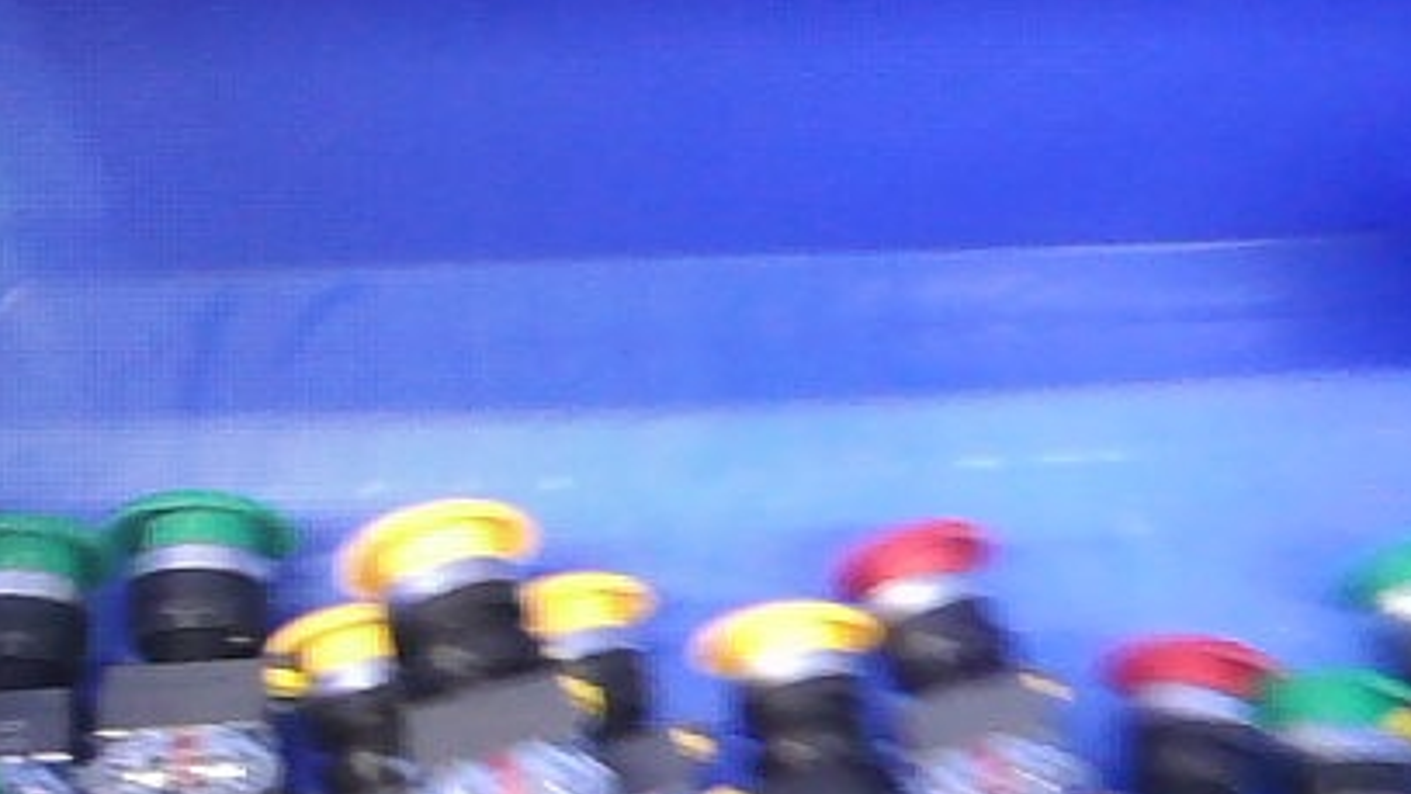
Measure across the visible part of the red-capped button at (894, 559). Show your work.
Actual span ≈ 3.4 cm
Opposite edges: (838, 576), (985, 534)
Span in the image = √((985 - 838)² + (576 - 534)²) = 153 px
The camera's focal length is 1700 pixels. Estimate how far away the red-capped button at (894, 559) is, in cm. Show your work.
Depth = focal length · actual span / span in the image = 1700 · 3.4 / 153 = 37.8 cm
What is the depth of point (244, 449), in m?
0.41
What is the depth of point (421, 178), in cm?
40.3
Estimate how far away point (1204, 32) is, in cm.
39.0
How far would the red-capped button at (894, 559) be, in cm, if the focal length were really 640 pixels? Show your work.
Depth = focal length · actual span / span in the image = 640 · 3.4 / 153 = 14.2 cm
